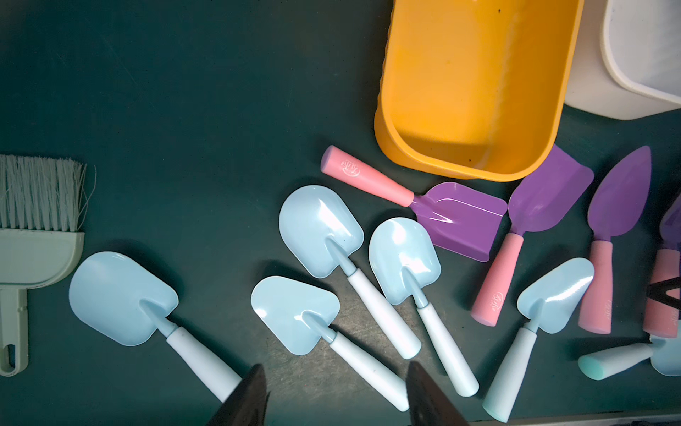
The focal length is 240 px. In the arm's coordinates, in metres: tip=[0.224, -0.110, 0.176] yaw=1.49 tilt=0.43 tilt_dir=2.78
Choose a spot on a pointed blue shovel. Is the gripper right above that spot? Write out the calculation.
Pointed blue shovel: at (296, 308)
Spot straight below the gripper: (318, 266)
Error right in the picture: about -0.022 m
Error up in the picture: about -0.040 m
Picture right, in the arm's axes = (cos(yaw), sin(yaw)) = (cos(1.49), sin(1.49)) = (0.081, 0.997)
Picture up, in the arm's axes = (-sin(yaw), cos(yaw)) = (-0.997, 0.081)
Move = error right * picture right + error up * picture up = -0.022 * (0.081, 0.997) + (-0.040) * (-0.997, 0.081) = (0.038, -0.025) m
New position = tip + move = (0.224, -0.110) + (0.038, -0.025) = (0.262, -0.135) m
Distance to move = sqrt(0.038^2 + (-0.025)^2) = 0.045 m
Lined up (within 0.02 m)? 0.045 >= 0.02, so no
